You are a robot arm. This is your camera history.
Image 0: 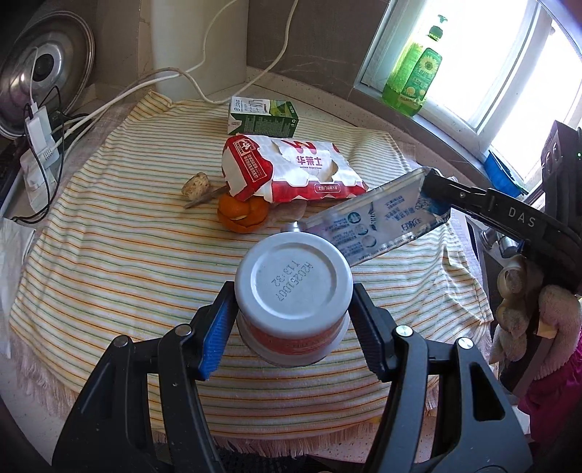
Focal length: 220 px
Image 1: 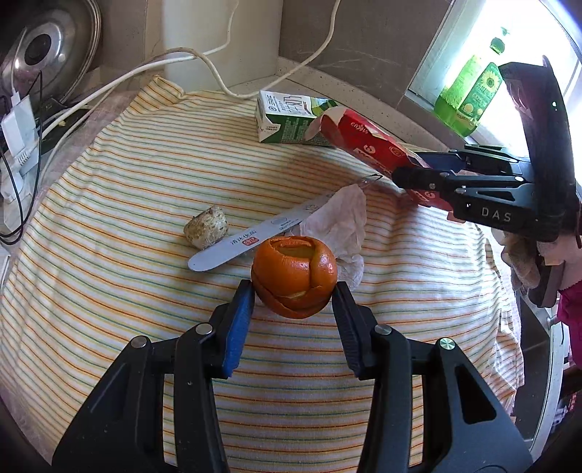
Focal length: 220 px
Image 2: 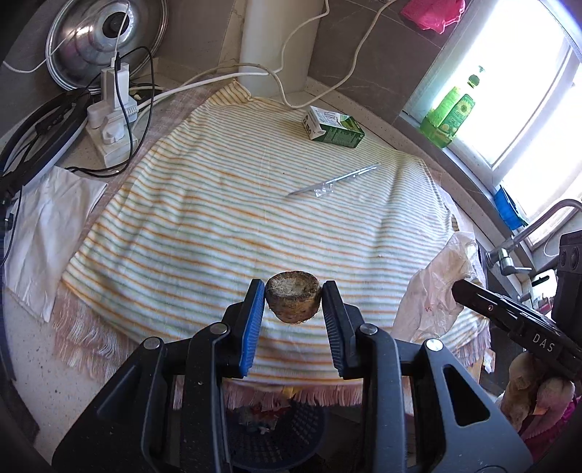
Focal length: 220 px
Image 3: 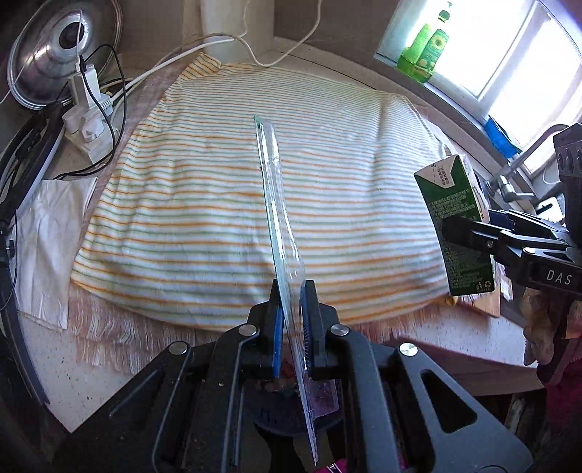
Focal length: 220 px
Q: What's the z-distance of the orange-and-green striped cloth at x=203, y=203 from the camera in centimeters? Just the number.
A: 19.8
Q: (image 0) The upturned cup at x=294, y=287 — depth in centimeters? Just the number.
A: 9.8
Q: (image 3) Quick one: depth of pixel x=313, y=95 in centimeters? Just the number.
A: 35.7
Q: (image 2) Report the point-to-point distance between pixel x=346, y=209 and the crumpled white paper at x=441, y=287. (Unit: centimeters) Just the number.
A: 17.9
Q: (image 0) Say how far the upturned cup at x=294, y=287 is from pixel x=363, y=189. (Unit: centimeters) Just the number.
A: 19.5
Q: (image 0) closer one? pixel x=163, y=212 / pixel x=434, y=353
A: pixel x=434, y=353
